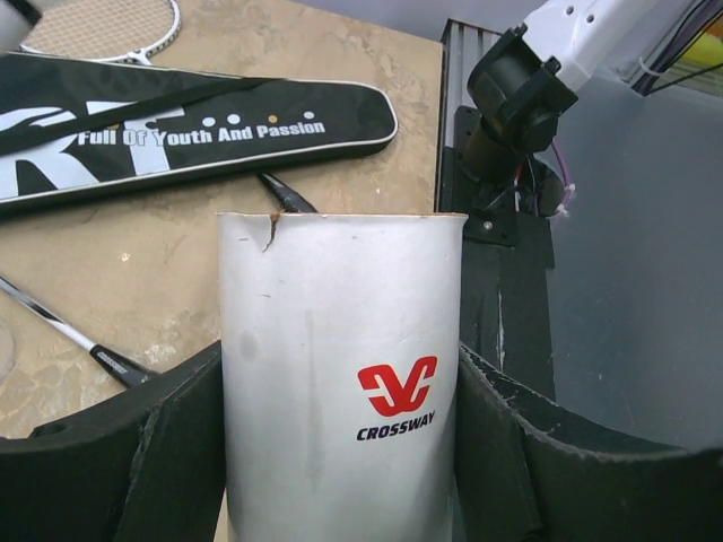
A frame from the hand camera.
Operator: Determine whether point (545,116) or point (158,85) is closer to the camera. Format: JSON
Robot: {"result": "point (545,116)"}
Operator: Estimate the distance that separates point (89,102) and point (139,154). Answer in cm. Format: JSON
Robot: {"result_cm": 8.2}
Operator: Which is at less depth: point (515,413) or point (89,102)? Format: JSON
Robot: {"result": "point (515,413)"}
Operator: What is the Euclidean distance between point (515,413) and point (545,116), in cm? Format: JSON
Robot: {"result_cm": 36.1}
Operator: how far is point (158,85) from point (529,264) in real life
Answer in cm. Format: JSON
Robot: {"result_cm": 41.8}
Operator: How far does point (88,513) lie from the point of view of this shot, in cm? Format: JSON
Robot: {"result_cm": 6.1}
